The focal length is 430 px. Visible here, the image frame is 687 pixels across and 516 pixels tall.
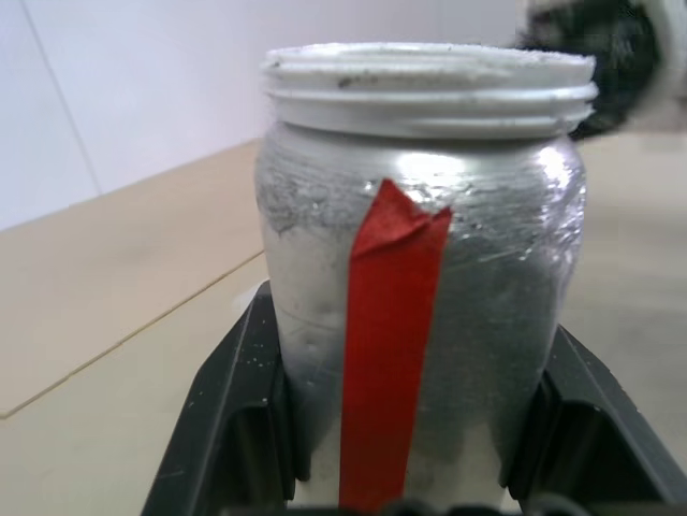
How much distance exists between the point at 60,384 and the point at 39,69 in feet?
1.541

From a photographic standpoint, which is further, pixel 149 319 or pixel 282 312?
pixel 149 319

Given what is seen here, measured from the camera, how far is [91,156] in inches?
23.16

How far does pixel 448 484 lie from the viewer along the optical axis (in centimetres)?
6.4

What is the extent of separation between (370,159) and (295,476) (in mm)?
54

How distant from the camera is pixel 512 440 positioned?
64 mm

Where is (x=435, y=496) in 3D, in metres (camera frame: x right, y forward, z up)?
(0.014, 0.065, -0.037)

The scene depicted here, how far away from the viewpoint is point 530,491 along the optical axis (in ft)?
0.215

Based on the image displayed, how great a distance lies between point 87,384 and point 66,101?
0.472 meters

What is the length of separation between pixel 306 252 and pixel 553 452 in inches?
1.84

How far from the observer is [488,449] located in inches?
2.48

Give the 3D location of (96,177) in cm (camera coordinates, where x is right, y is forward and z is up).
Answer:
(-35.4, 59.6, 11.9)

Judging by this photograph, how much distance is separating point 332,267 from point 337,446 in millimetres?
28

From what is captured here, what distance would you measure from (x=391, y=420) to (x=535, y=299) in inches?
1.00

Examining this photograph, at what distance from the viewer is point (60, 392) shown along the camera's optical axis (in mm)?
239

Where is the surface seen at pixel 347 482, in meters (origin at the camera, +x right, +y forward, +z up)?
(0.001, 0.063, -0.033)

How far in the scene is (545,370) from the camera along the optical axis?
0.209 feet

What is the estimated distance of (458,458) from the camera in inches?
2.44

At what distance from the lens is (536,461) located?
0.064 metres

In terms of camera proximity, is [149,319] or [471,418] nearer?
[471,418]

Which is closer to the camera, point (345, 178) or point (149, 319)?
point (345, 178)
